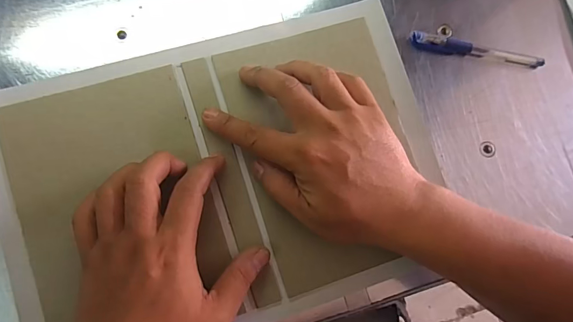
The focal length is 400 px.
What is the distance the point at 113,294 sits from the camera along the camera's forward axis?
255mm

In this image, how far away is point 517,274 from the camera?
0.279 m

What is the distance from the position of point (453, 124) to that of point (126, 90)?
322mm

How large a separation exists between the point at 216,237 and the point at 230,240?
0.012 metres

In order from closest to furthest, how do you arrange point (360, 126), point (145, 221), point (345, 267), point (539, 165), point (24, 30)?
point (145, 221) → point (360, 126) → point (345, 267) → point (24, 30) → point (539, 165)

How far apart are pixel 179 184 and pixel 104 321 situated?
10.1 centimetres

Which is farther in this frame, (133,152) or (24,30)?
(24,30)

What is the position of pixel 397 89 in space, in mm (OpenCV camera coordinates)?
(98, -63, 360)

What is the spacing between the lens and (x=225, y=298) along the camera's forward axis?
0.279m

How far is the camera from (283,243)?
0.322m

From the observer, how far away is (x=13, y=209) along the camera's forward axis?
293 millimetres

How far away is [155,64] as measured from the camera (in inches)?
13.13

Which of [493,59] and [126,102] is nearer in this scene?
[126,102]

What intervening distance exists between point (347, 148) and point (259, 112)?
0.293 feet

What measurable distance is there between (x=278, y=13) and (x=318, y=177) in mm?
211

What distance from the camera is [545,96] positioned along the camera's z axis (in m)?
0.443

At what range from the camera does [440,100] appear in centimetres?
42.6

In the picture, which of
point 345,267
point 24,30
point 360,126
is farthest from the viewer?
point 24,30

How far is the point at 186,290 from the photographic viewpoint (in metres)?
0.264

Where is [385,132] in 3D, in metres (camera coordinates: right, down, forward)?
(0.075, -0.022, 0.308)

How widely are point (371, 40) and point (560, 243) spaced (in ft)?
0.710

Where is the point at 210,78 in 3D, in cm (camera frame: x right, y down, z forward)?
(-6.4, -7.0, 33.7)

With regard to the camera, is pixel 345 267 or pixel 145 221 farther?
pixel 345 267
